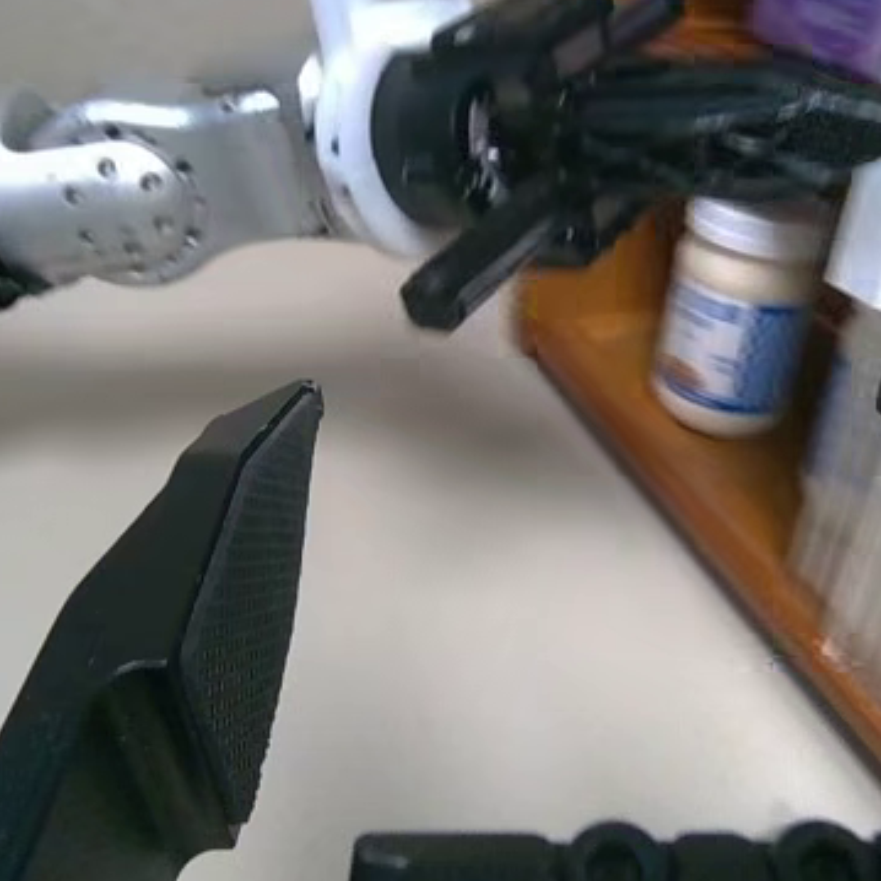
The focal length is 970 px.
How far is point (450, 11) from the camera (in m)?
0.259
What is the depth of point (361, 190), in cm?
24.6
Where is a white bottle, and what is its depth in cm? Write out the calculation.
Pixel: (734, 317)
Edge pixels: (669, 297), (808, 327)
Size in the image = sqrt((808 - 669)^2 + (327 - 297)^2) = 142 px
Real size ≈ 5.4 cm
Depth = focal length * real size / size in the image = 970 * 5.4 / 142 = 36.9 cm
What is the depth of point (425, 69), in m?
0.230
